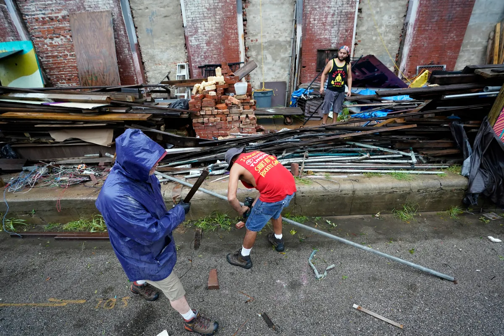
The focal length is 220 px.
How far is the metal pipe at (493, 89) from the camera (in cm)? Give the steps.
Opposite edges: (483, 88), (500, 88)
True size ≈ 30.5 cm
Apparent size = 500 − 483 = 17 px
Depth = focal length × true size ÷ apparent size = 220 × 30.5 ÷ 17 = 394.7 cm
